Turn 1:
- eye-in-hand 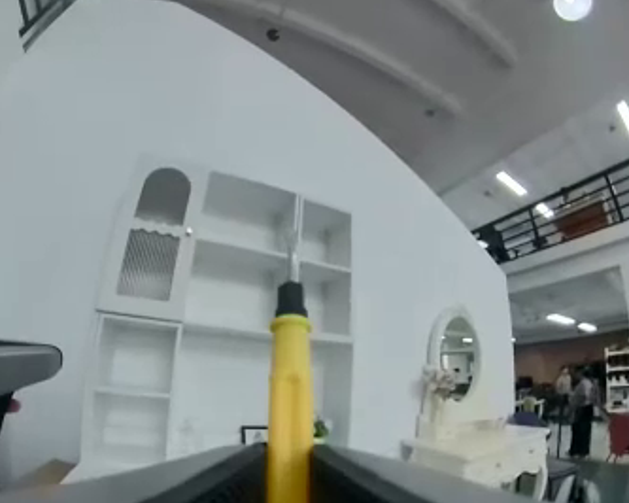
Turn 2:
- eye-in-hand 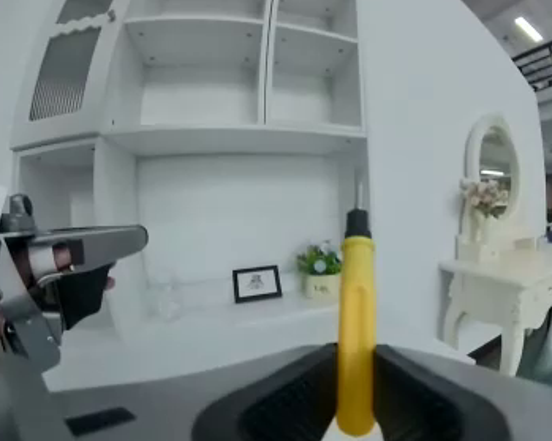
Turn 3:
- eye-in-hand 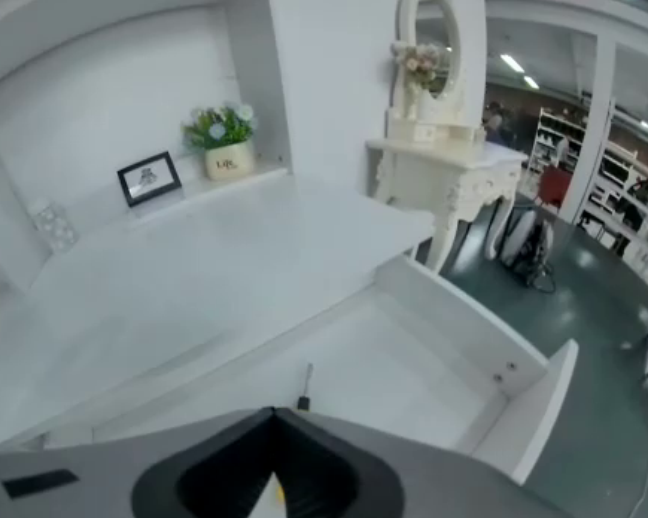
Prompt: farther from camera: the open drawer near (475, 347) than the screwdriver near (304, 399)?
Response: Yep

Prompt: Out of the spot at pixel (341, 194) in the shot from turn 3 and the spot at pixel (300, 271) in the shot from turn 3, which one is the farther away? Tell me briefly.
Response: My answer is the spot at pixel (341, 194) in the shot from turn 3.

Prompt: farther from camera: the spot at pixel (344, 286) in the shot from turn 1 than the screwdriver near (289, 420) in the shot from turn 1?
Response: Yep

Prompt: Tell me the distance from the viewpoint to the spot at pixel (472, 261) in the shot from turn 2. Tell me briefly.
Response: It's roughly 0.87 meters from the lens.

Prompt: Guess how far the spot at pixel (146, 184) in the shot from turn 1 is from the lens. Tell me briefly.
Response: Close to 0.98 meters.

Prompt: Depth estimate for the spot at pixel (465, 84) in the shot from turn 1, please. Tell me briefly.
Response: About 4.73 meters from the camera.

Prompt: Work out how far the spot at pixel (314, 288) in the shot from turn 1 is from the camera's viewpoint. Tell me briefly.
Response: Approximately 1.42 meters.

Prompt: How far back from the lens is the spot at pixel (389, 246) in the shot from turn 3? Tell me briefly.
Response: Depth: 0.28 meters.

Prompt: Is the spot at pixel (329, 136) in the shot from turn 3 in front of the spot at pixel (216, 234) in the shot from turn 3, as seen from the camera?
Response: Nope

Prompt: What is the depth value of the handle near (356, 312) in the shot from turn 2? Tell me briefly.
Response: The camera is 0.10 meters from the handle near (356, 312) in the shot from turn 2.

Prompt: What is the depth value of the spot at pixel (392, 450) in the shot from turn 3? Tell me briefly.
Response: 0.06 meters, roughly.

